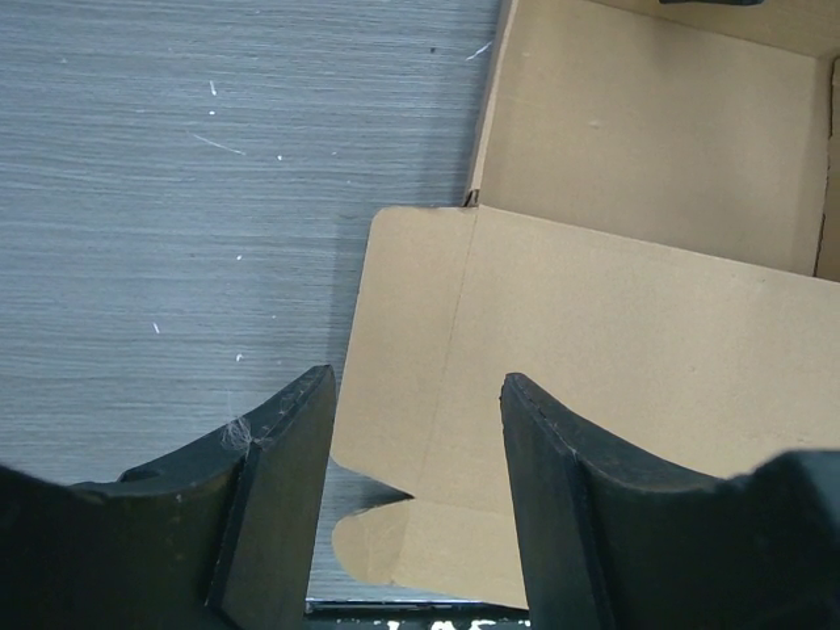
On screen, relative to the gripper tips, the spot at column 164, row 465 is lower.
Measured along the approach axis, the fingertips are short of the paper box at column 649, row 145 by 24.3 centimeters.
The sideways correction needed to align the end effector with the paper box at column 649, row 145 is 16.3 centimeters right.
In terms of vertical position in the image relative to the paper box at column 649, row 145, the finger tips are further down.
